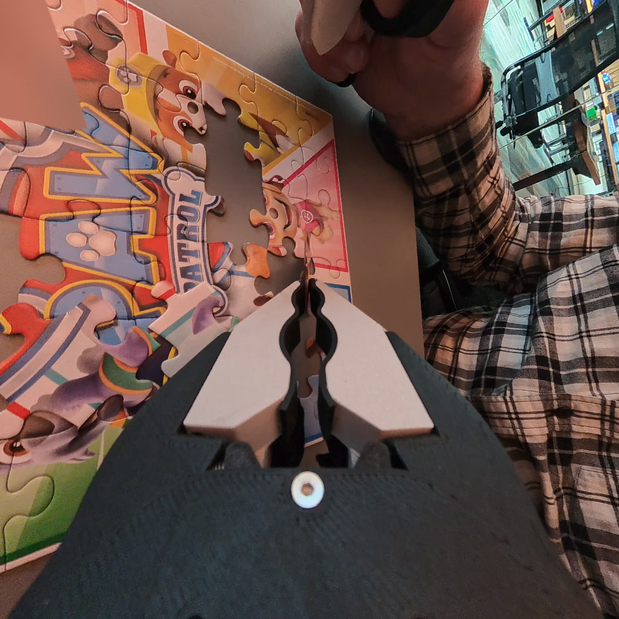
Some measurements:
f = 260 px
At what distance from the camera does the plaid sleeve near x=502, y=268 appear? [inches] 13.6 in
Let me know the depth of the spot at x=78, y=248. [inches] 4.1 in
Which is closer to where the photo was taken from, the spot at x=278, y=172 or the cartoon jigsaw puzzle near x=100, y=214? the cartoon jigsaw puzzle near x=100, y=214
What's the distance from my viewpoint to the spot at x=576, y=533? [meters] 0.211 m
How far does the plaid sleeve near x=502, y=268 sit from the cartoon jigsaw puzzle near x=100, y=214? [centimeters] 41.9 cm
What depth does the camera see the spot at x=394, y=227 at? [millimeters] 237 mm
